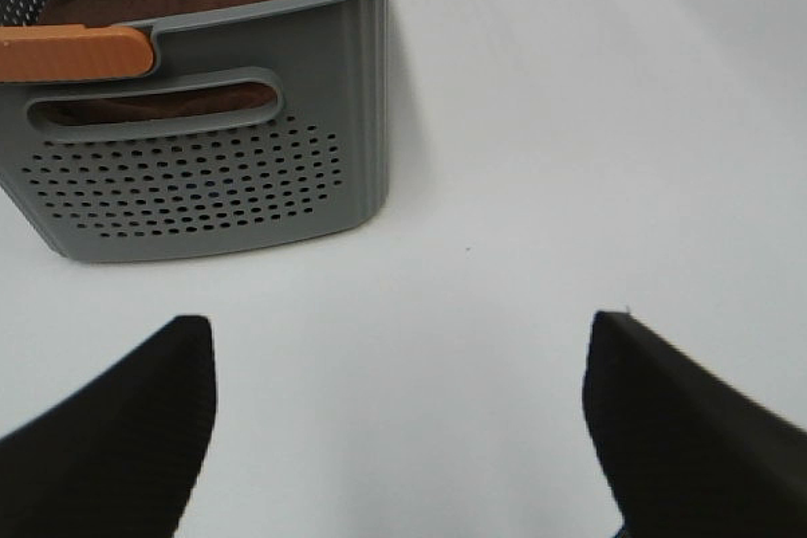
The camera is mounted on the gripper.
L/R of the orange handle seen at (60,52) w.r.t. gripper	left
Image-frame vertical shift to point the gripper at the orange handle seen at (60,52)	up
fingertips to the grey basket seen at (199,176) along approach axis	10 in
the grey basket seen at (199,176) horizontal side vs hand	left
